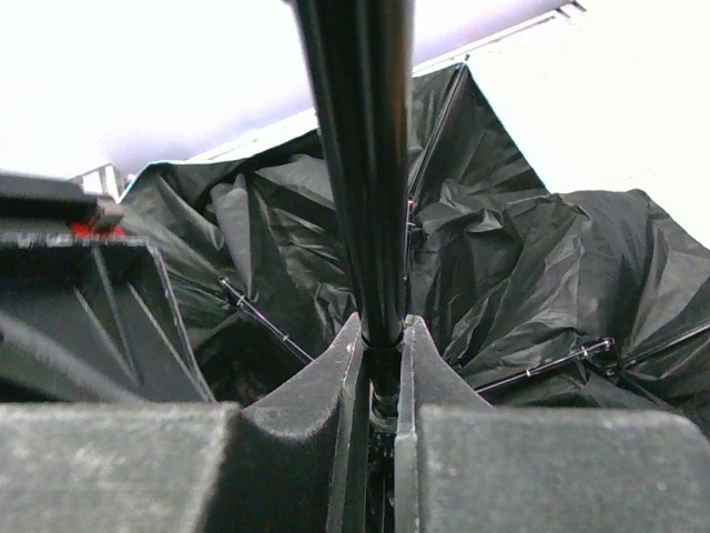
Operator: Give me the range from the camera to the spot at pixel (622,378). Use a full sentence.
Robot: From where the picture was taken, the spot at pixel (622,378) is about 0.289 m away.
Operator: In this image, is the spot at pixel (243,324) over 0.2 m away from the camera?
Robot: Yes.
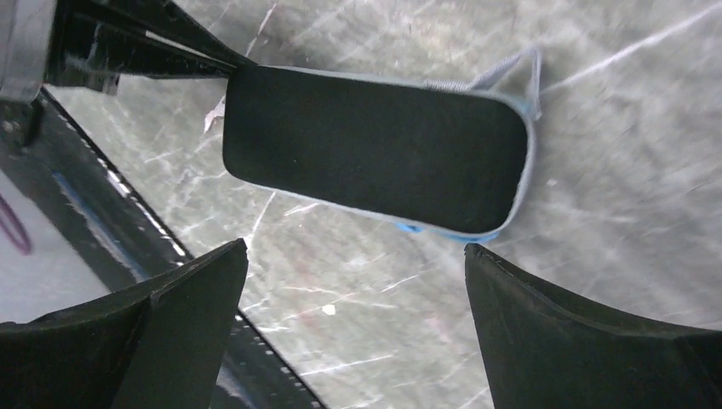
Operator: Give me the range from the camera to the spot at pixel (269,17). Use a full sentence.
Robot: From where the picture was taken, the spot at pixel (269,17) is about 0.255 m away.
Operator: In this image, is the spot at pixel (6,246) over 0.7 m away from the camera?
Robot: No.
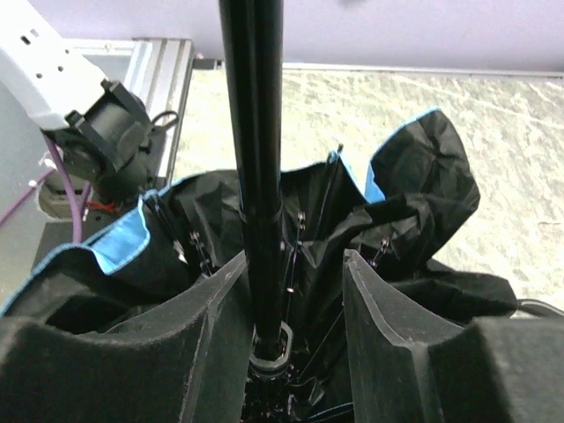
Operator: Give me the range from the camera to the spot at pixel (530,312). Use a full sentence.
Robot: From where the picture was taken, the spot at pixel (530,312) is about 0.417 m away.
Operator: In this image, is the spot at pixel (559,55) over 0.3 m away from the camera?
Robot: Yes.
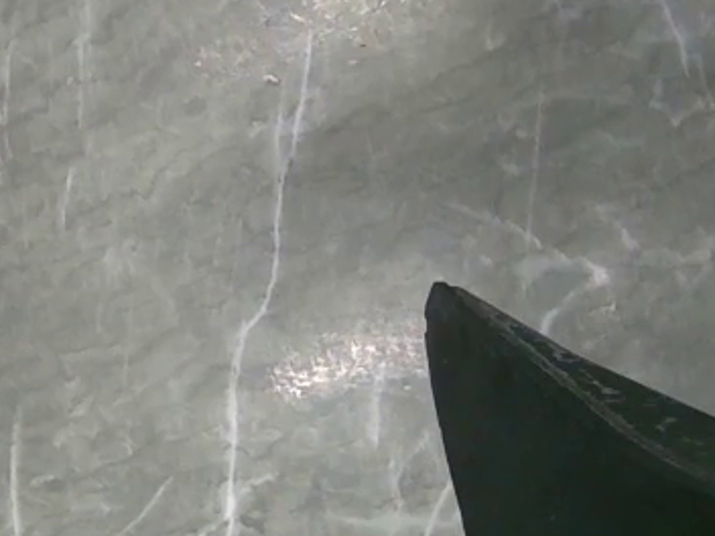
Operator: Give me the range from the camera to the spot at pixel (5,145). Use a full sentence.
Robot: From where the picture was taken, the spot at pixel (5,145) is about 0.267 m away.
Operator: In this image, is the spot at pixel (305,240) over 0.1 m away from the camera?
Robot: Yes.
